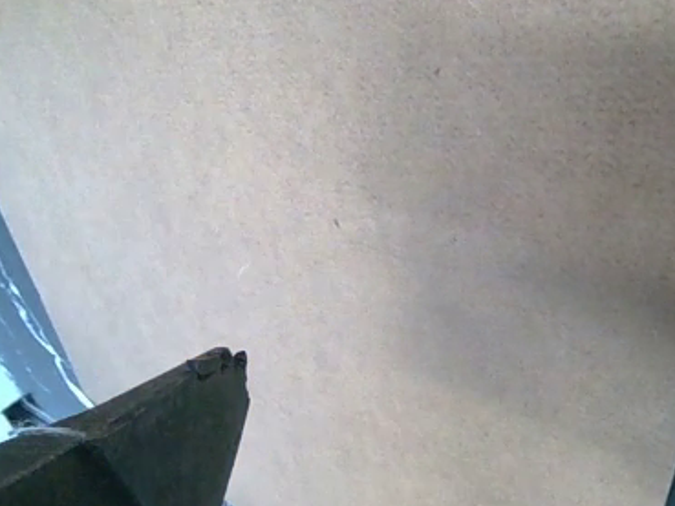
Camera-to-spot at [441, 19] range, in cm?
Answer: 14.4
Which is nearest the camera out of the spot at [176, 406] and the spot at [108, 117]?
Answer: spot at [176, 406]
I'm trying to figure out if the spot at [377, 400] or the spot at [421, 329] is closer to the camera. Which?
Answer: spot at [421, 329]
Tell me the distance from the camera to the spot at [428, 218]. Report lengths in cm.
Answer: 17.5
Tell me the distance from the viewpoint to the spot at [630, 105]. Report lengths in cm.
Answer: 12.4
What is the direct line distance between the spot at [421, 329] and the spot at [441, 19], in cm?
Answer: 8.3
